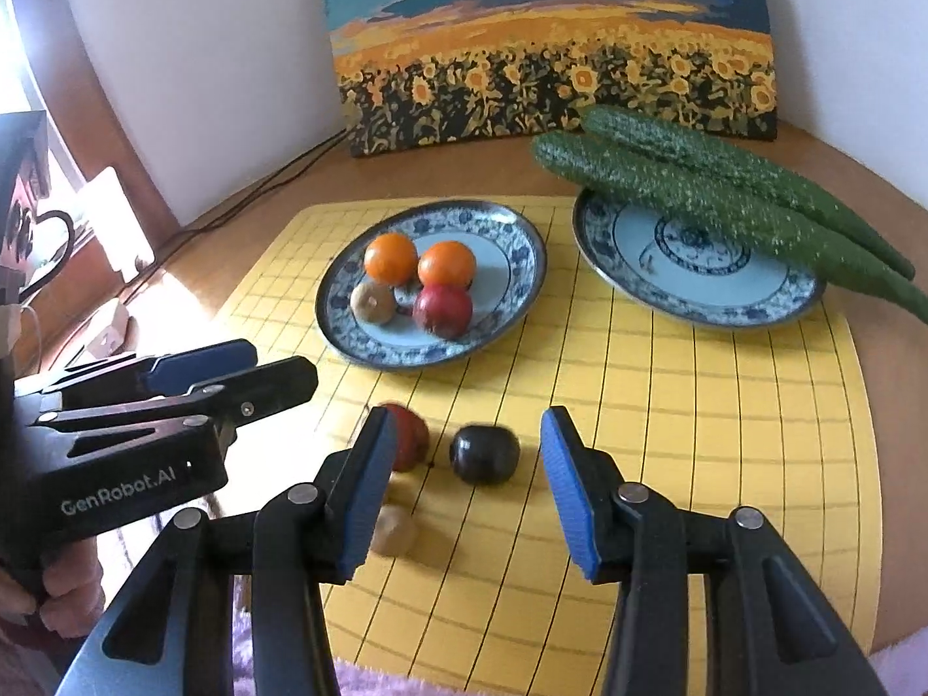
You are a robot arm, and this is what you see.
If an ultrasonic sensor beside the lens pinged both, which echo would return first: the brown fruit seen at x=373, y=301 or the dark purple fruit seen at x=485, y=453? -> The dark purple fruit
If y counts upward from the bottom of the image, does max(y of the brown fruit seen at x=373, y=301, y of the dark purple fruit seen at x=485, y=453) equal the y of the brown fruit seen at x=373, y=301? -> Yes
